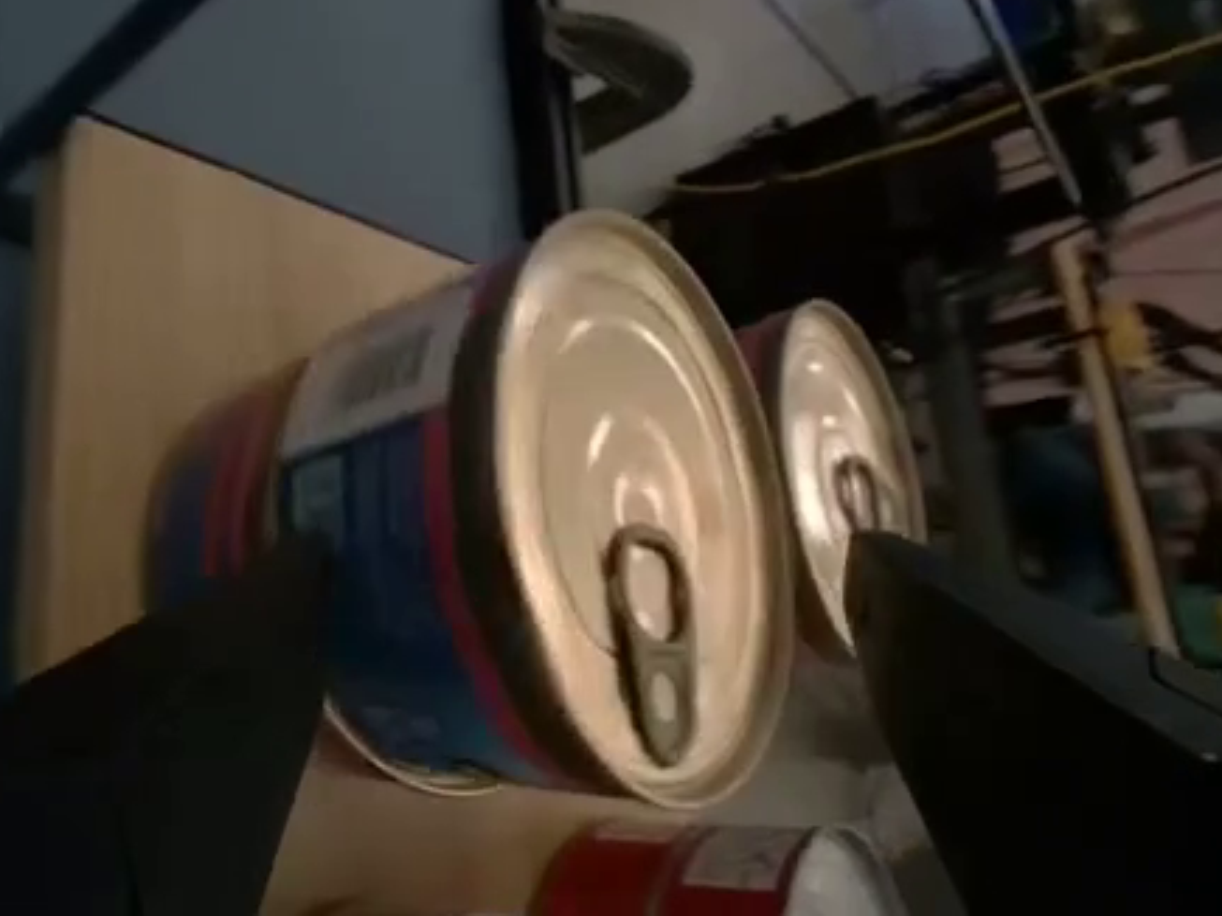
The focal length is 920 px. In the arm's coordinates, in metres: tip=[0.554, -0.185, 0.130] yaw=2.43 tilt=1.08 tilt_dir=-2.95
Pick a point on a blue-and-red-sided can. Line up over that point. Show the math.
Blue-and-red-sided can: at (498, 538)
Going straight down, the gripper lands at: (537, 582)
Error right in the image: about -0.005 m
Error up in the image: about 0.005 m
Image right, in the arm's axes = (cos(yaw), sin(yaw)) = (cos(2.43), sin(2.43)) = (-0.757, 0.653)
Image up, in the arm's axes = (-sin(yaw), cos(yaw)) = (-0.653, -0.757)
Move = error right * image right + error up * image up = -0.005 * (-0.757, 0.653) + 0.005 * (-0.653, -0.757) = (0.001, -0.007) m
Goal = tip + move = (0.554, -0.185) + (0.001, -0.007) = (0.555, -0.192) m
Length of the move = sqrt(0.001^2 + (-0.007)^2) = 0.007 m
Already lined up (within 0.02 m)? 0.007 < 0.02, so yes
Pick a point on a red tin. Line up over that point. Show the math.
Red tin: at (726, 872)
Going straight down, the gripper lands at: (537, 582)
Error right in the image: about 0.115 m
Error up in the image: about -0.038 m
Image right, in the arm's axes = (cos(yaw), sin(yaw)) = (cos(2.43), sin(2.43)) = (-0.757, 0.653)
Image up, in the arm's axes = (-sin(yaw), cos(yaw)) = (-0.653, -0.757)
Move = error right * image right + error up * image up = 0.115 * (-0.757, 0.653) + (-0.038) * (-0.653, -0.757) = (-0.062, 0.104) m
Goal = tip + move = (0.554, -0.185) + (-0.062, 0.104) = (0.492, -0.081) m
Length of the move = sqrt((-0.062)^2 + 0.104^2) = 0.121 m
Already lined up (within 0.02 m)? 0.121 >= 0.02, so no
